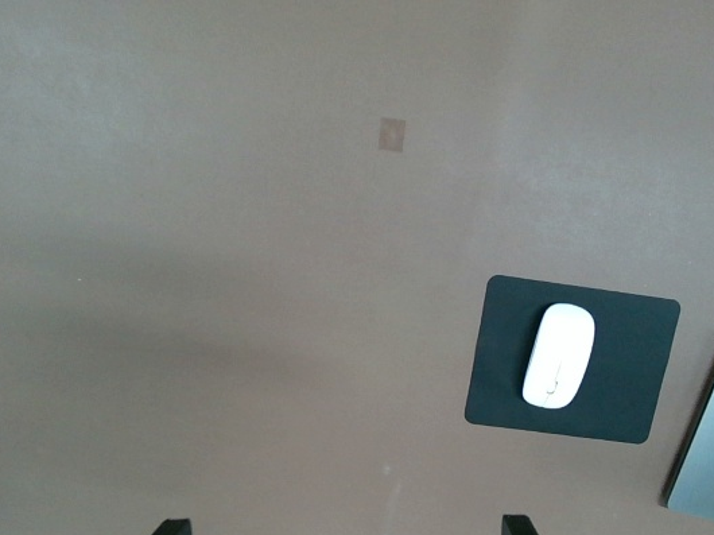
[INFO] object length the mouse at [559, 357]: 10.9 centimeters
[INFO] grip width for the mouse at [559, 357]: 5.8 centimeters
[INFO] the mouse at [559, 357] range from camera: 53.2 centimeters
